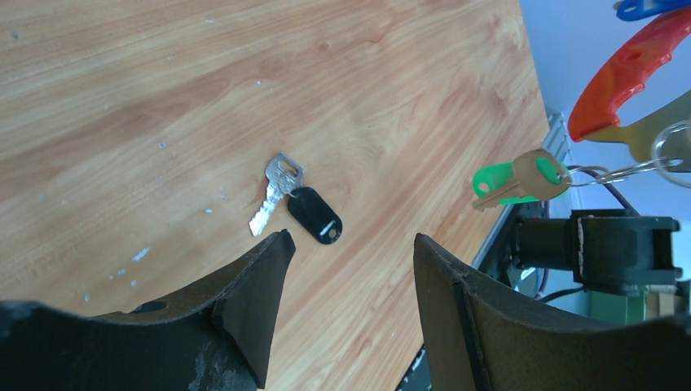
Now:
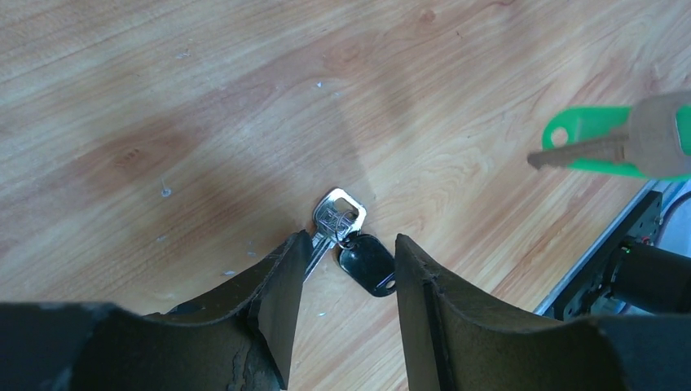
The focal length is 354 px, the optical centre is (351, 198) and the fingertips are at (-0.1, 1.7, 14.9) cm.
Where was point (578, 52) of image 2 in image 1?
[436, 75]
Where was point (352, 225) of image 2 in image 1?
[295, 182]
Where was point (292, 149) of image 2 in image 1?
[246, 123]
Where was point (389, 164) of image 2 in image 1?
[315, 140]
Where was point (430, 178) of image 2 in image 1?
[347, 154]
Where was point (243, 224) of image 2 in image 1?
[216, 173]
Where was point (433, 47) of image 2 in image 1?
[331, 65]
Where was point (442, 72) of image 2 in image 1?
[341, 81]
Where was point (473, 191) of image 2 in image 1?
[383, 167]
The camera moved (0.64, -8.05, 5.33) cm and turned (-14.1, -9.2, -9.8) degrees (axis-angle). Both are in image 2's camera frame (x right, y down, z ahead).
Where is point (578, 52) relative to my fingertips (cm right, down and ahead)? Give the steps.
Same point in image 1: (436, 75)
Lens distortion: small
Without the rotation = (436, 75) rotated by (14.1, 9.2, 9.8) degrees = (547, -20)
Shift in y = -20 − 52 = -72 px
Pixels from centre = -20 − 198 = -218 px
Depth = (focal length × move down − pixels from centre × move ahead) ÷ shift = (354 × (-8.05) − (-218) × 5.33) ÷ (-72) = (-2849.7 − (-1161.94)) ÷ (-72) = -1687.76 ÷ (-72) = 23.4 cm
Right of the camera ≈ 15.2 cm
Down from the camera ≈ -9.9 cm
From the fingertips = (right, down, depth) − fingertips = (15.2, -9.9, 23.4) − (-0.1, 1.7, 14.9) = (15.3, -11.6, 8.5) cm
Between the fingers? no
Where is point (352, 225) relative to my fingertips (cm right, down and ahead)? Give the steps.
Same point in image 1: (295, 182)
Lens distortion: small
Without the rotation = (295, 182) rotated by (14.1, 9.2, 9.8) degrees = (362, 88)
Shift in y = 88 − 225 = -137 px
Pixels from centre = 88 − 198 = -110 px
Depth = (focal length × move down − pixels from centre × move ahead) ÷ shift = (354 × (-8.05) − (-110) × 5.33) ÷ (-137) = (-2849.7 − (-586.3)) ÷ (-137) = -2263.4 ÷ (-137) = 16.5 cm
Right of the camera = (x − centre x) × depth ÷ focal length = (352 − 351) × 16.5 ÷ 354 = 0.0 cm
Down from the camera = (y − centre y) × depth ÷ focal length = (225 − 198) × 16.5 ÷ 354 = 1.3 cm
From the fingertips = (right, down, depth) − fingertips = (0.0, 1.3, 16.5) − (-0.1, 1.7, 14.9) = (0.1, -0.4, 1.6) cm
Between the fingers? maybe
